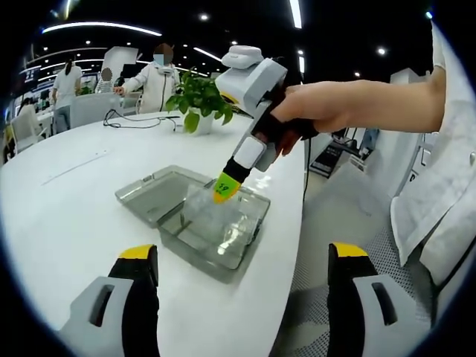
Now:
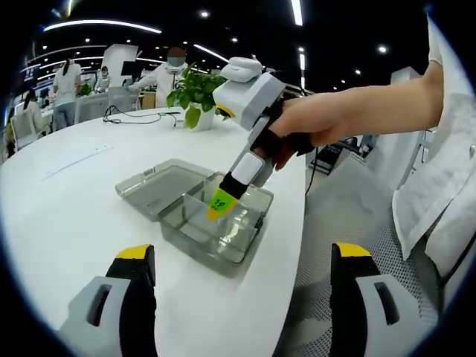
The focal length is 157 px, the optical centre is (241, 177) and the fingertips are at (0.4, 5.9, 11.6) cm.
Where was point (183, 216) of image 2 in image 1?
[181, 222]
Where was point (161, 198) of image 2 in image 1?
[159, 205]
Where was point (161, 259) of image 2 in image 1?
[161, 264]
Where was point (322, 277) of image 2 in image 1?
[318, 283]
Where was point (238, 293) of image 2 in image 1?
[234, 298]
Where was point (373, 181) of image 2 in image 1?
[371, 188]
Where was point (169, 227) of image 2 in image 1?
[168, 234]
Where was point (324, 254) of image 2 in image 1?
[321, 260]
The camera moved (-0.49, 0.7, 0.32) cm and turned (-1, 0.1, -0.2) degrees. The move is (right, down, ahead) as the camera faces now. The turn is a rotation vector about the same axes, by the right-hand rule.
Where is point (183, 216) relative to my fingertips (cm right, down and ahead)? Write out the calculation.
Match in image 1: (181, 222)
Lens distortion: small
Corrected for the turn = (181, 222) rotated by (1, -0.1, 0.2) degrees = (181, 219)
Disparity in y = 219 - 216 = 3 px, too small to triangulate
Estimated depth ≈ 22.1 cm
Right of the camera ≈ -8.8 cm
Down from the camera ≈ 5.8 cm
From the fingertips = (right, down, depth) - fingertips = (-8.8, 5.8, 22.1) - (0.4, 5.9, 11.6) = (-9.2, -0.1, 10.5) cm
Between the fingers? no
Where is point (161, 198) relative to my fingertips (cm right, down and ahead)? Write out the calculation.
Match in image 1: (159, 205)
Lens distortion: too large to triangulate
Estimated depth ≈ 22.0 cm
Right of the camera ≈ -12.5 cm
Down from the camera ≈ 3.2 cm
From the fingertips = (right, down, depth) - fingertips = (-12.5, 3.2, 22.0) - (0.4, 5.9, 11.6) = (-12.9, -2.7, 10.4) cm
Between the fingers? no
